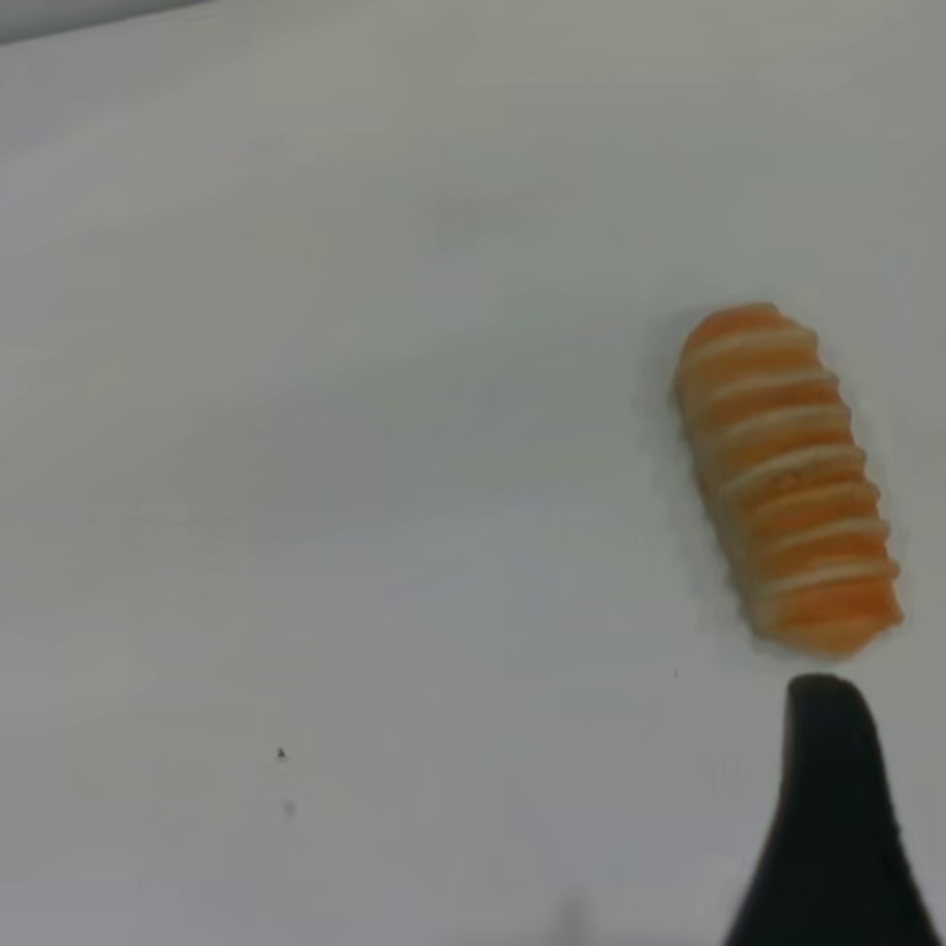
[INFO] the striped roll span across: 65 mm
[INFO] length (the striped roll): 146 mm
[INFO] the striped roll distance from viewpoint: 451 mm
